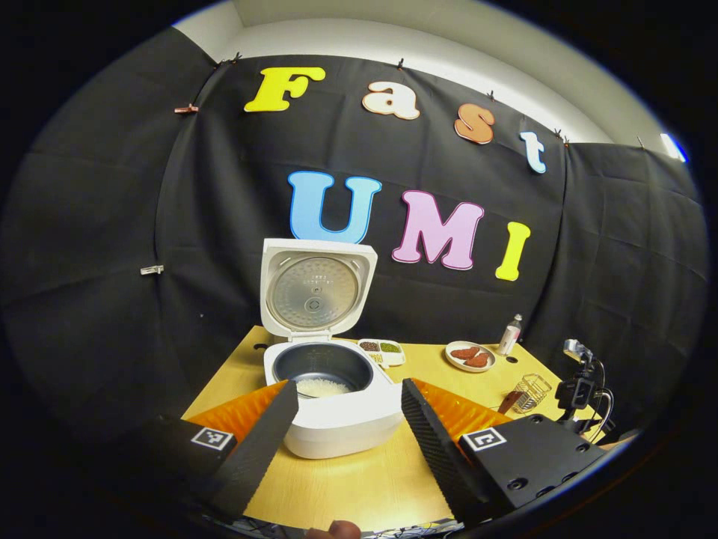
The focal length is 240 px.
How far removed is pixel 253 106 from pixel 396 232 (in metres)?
0.80

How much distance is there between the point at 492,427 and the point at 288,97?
1067 millimetres

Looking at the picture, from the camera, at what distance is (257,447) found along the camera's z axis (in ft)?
0.21

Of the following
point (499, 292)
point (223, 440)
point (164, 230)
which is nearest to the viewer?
point (223, 440)

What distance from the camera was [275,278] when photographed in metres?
0.44

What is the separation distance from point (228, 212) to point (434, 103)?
0.98 metres

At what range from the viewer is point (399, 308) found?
0.92 m

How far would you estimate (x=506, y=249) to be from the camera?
937 millimetres

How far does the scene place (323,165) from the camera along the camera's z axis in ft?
2.51

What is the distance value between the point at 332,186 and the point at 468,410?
2.700 ft

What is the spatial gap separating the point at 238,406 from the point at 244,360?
617 mm

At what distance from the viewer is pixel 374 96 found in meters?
0.71

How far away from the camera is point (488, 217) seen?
2.921 feet

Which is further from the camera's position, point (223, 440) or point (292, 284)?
point (292, 284)

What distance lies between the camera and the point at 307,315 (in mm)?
513

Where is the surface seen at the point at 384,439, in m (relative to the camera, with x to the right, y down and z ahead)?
(0.052, 0.351, 0.331)

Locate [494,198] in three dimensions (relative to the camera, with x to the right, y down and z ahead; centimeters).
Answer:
(59.0, -34.8, 87.6)

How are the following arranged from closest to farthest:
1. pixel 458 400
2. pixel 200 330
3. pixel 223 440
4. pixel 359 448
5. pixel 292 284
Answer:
pixel 223 440, pixel 458 400, pixel 359 448, pixel 292 284, pixel 200 330

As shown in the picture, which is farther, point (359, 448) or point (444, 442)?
point (359, 448)

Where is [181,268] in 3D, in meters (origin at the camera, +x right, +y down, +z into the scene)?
(-0.667, -0.010, 0.723)

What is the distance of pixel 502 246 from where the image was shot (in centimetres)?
92.9

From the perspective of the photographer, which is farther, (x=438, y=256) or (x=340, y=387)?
(x=438, y=256)

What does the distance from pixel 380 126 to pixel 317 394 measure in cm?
99.4
